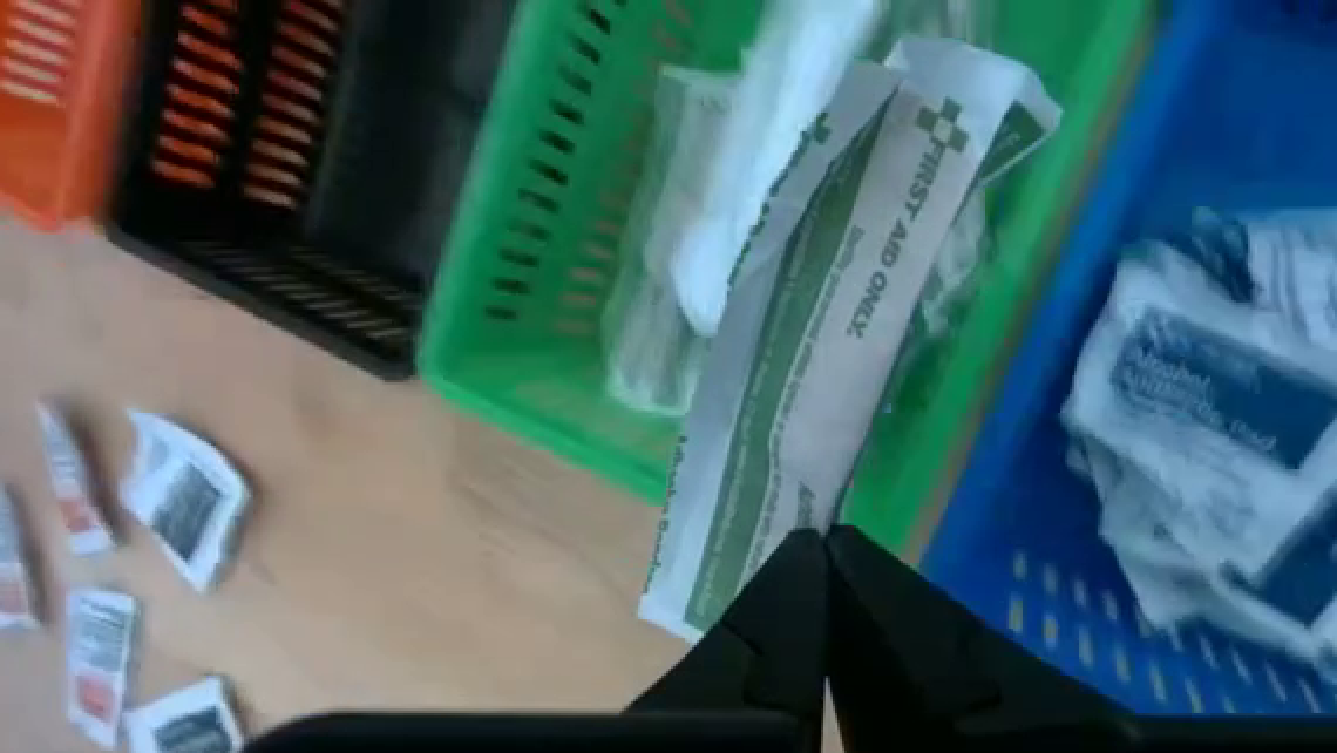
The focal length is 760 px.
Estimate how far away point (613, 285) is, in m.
0.207
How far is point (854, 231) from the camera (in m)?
0.107
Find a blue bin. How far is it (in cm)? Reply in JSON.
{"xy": [1281, 80], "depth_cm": 16.0}
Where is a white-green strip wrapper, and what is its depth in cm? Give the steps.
Pixel: (826, 285)
Endpoints: (732, 290), (890, 371)
Apparent span = sqrt((890 - 732)^2 + (371 - 290)^2) = 178 px
Real span ≈ 2.6 cm
Distance from the camera = focal length * real span / apparent span = 760 * 2.6 / 178 = 11.1 cm
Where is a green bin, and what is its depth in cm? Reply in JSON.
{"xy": [510, 353], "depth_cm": 18.6}
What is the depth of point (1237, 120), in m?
0.163
